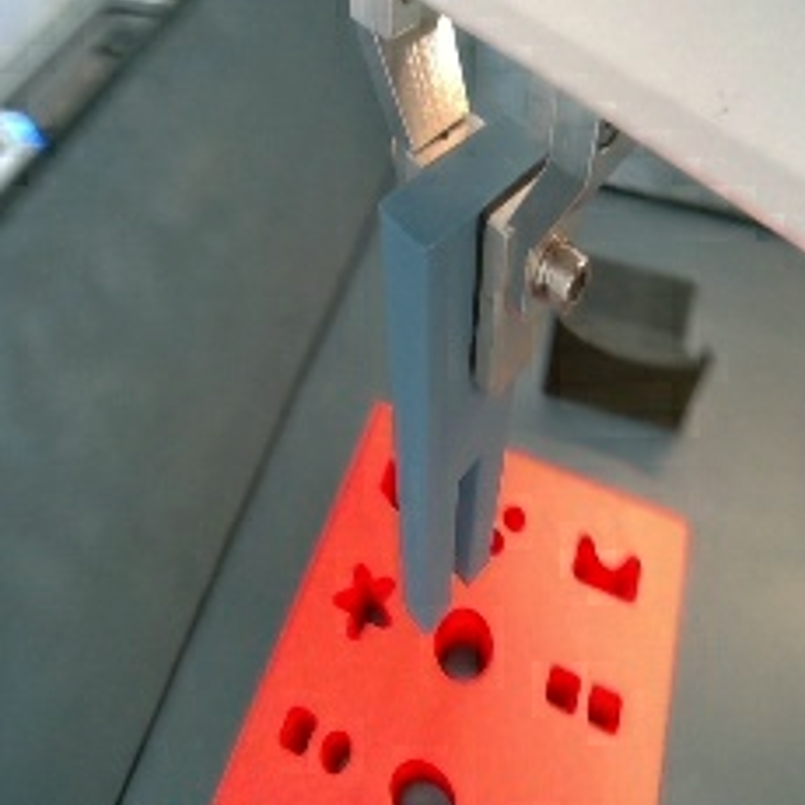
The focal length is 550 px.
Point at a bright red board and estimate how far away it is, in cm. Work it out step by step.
Position in the image: (572, 621)
Edge pixels: (288, 619), (661, 762)
Size in pixels = √((661 − 288)² + (762 − 619)²) = 399 px
Real size ≈ 23.0 cm
Distance = focal length × real size ÷ size in pixels = 550 × 23.0 ÷ 399 = 31.7 cm
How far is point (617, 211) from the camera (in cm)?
58.5
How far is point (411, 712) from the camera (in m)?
0.32
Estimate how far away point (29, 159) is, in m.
0.37
